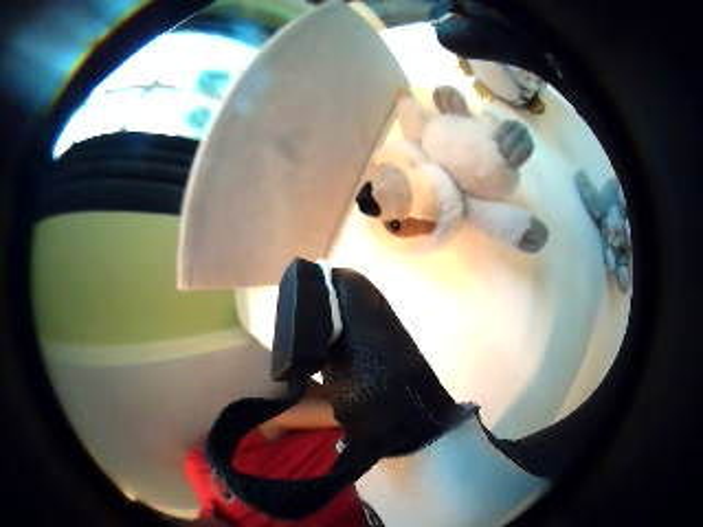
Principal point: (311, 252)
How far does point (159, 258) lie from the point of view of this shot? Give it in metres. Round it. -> 0.34 metres
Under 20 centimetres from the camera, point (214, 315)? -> no
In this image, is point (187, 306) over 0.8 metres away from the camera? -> no
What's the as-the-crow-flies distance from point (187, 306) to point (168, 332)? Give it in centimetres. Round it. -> 9 centimetres
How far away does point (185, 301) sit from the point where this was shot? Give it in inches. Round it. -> 15 inches
